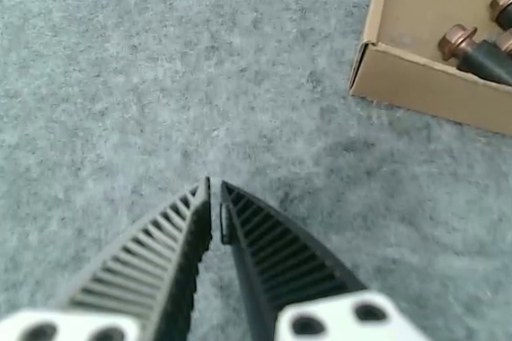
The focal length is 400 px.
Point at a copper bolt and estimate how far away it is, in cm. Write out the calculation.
Location: (457, 42)
Endpoints: (457, 24), (457, 57)
Span in the image = 57 − 24 = 33 px
Actual span ≈ 1.6 cm
Distance from the camera = focal length × actual span / span in the image = 400 × 1.6 / 33 = 19.4 cm
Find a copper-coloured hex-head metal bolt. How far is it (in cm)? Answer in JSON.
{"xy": [511, 42], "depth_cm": 18.5}
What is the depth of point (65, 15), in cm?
22.4
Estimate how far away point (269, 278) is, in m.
0.09
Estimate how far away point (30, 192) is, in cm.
18.4
